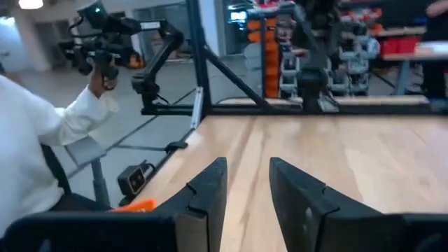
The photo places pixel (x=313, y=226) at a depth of 6.4 cm.
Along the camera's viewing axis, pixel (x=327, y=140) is 57.3 cm out.
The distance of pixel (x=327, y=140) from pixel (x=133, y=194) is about 46.6 cm.
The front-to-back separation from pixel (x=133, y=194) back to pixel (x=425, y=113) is 20.5 cm.
